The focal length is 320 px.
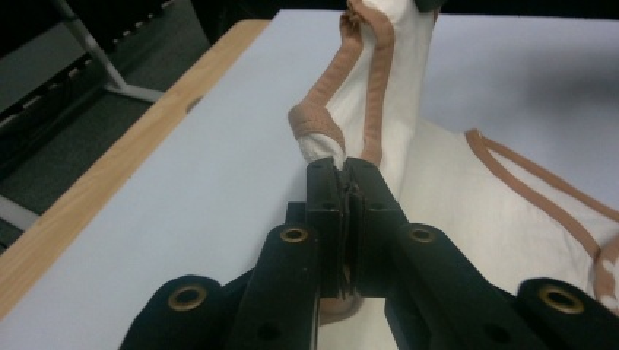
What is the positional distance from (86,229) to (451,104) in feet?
1.354

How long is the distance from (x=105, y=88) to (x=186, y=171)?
1755mm

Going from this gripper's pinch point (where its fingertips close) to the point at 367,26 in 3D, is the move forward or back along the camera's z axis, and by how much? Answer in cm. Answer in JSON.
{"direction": "forward", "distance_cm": 5.0}

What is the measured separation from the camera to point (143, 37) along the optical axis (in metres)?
2.104

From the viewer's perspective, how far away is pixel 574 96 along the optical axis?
330mm

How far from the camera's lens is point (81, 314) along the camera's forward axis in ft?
0.881

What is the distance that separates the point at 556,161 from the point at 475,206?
0.093m

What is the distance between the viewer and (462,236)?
0.254 metres

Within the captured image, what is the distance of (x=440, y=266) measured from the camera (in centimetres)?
6.3

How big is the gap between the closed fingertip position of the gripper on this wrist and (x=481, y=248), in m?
0.188

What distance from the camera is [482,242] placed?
0.248 metres

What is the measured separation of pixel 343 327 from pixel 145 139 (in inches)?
14.45

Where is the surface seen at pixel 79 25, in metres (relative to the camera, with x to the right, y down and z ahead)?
(-1.093, -0.713, 1.492)

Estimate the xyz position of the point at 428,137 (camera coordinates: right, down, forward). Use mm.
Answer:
(122, -39, 324)

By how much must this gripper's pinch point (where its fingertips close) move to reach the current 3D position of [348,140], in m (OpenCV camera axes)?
(0.009, -0.024, 0.040)

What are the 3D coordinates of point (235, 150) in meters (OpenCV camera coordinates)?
(-0.084, -0.028, 0.361)

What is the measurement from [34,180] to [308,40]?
4.983ft

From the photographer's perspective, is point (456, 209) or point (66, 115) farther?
point (66, 115)

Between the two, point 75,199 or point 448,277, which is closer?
point 448,277

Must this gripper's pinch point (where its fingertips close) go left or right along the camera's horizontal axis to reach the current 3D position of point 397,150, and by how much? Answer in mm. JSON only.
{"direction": "right", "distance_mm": 37}

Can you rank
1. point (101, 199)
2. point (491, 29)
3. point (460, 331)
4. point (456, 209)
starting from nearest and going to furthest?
point (460, 331), point (456, 209), point (101, 199), point (491, 29)

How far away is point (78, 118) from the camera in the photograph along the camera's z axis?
162.6cm

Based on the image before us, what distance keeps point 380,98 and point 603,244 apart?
21.3 centimetres

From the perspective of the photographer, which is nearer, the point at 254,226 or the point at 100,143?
the point at 254,226

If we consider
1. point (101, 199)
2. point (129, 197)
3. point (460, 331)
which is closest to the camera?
point (460, 331)

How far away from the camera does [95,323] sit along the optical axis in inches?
10.29

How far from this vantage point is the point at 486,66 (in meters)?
0.382
